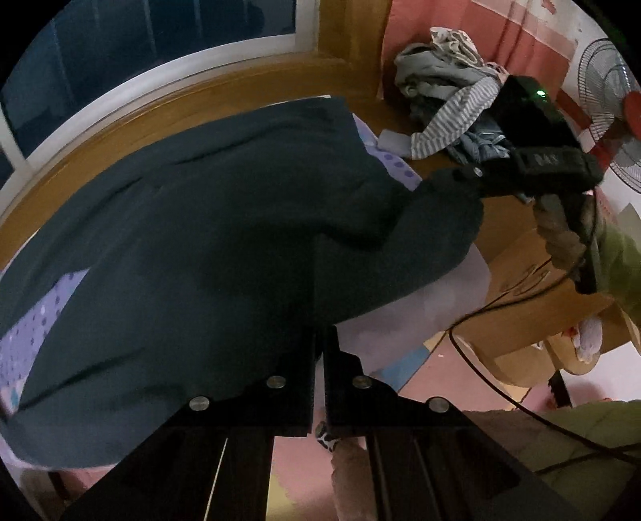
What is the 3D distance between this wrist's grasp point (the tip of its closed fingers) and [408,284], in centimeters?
8.9

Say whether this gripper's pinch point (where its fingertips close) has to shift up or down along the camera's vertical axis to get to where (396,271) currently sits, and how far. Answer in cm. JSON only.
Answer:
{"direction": "up", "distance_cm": 3.5}

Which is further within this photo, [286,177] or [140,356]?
[286,177]

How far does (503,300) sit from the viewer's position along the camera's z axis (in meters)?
0.61

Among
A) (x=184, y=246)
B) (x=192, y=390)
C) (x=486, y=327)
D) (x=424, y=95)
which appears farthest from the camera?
(x=486, y=327)

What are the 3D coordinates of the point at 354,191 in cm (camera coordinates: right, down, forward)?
(3.9, -8.9, 26.4)

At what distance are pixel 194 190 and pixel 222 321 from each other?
16.3cm

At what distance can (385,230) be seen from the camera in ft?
0.75

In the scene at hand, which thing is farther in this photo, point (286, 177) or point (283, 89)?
point (283, 89)

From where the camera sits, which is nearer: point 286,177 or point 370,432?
point 370,432

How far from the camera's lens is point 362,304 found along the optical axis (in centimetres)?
17.5

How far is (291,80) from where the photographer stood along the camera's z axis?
14.44 inches

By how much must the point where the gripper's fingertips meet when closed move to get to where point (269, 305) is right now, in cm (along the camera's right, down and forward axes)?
(-4.2, -0.6, 6.9)

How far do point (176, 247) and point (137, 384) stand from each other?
143 mm

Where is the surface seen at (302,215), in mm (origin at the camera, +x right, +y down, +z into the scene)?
(-17, -57, 245)

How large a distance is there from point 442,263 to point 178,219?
0.26 m

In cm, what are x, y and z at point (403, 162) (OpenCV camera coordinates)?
(11.9, -15.5, 31.3)

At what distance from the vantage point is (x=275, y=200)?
0.25 metres

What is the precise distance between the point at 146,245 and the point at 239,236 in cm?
11.1

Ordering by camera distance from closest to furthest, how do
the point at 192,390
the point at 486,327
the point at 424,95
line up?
the point at 192,390, the point at 424,95, the point at 486,327

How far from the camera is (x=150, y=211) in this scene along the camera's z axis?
23.8 cm

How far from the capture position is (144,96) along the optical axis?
0.978ft

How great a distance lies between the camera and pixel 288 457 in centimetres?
73.4

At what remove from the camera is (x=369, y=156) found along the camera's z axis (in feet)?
0.99

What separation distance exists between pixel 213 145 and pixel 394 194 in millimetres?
249

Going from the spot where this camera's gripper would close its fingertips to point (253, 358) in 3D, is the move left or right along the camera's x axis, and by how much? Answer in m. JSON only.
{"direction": "left", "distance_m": 0.050}

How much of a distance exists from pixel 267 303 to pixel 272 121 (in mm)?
272
